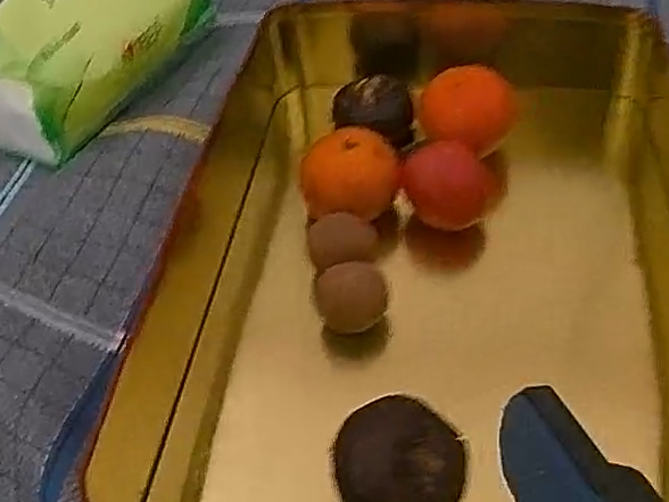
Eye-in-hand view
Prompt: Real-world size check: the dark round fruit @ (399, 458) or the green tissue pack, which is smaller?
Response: dark round fruit

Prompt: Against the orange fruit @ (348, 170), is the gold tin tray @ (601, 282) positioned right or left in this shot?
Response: right

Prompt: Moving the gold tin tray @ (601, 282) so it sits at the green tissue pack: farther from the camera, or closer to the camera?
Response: farther

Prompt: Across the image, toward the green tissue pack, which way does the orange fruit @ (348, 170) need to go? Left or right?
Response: left

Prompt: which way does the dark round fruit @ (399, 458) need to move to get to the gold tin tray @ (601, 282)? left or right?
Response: right

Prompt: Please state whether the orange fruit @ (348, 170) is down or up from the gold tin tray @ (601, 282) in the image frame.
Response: up

